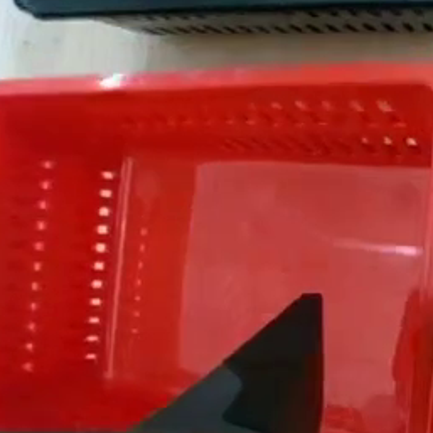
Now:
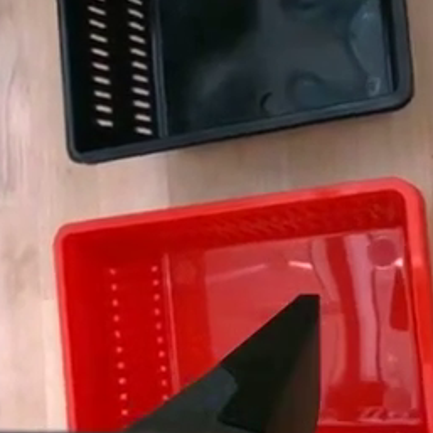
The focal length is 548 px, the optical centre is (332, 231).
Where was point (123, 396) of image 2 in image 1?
[32, 326]
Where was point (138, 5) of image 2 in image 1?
out of view
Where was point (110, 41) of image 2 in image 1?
out of view
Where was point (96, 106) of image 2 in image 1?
out of view
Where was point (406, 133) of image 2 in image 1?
out of view
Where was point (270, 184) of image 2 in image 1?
hidden
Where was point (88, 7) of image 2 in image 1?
out of view
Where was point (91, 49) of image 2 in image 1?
out of view
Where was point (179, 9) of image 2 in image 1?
out of view
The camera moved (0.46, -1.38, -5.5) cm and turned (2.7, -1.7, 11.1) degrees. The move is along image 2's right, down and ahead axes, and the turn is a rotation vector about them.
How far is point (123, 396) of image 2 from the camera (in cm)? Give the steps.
Same point in image 1: (32, 326)
Lens distortion: small
With the camera's turn undone = (32, 326) rotated by (-2.7, 1.7, -11.1) degrees = (75, 406)
Shift in x = 75 - 123 = -48 px
Pixels from centre = 75 - 332 = -257 px
Depth = (focal length · move right - pixels from centre · move ahead) / shift = (548 · 0.46 - (-257) · (-5.5)) / (-48) = (252.08 - 1413.5) / (-48) = -1161.42 / (-48) = 24.2 cm
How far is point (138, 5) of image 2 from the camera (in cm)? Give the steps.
Same point in image 1: out of view, so can't triangulate
Depth by eye ≈ 28.1 cm
